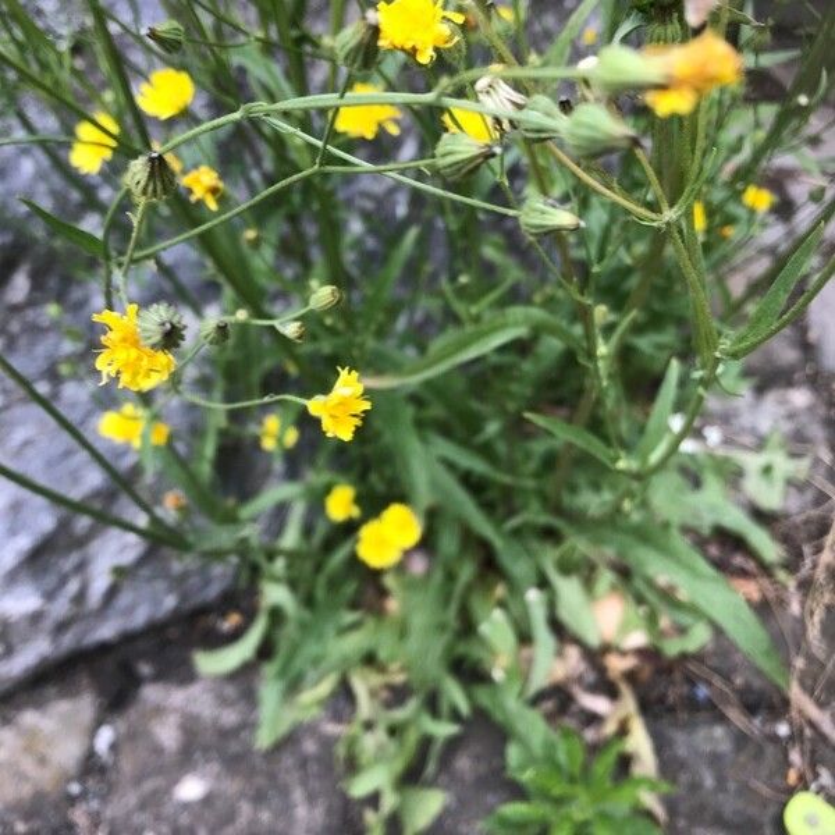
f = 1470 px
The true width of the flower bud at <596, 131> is 0.008 m.
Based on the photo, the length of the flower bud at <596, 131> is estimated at 0.011 m.
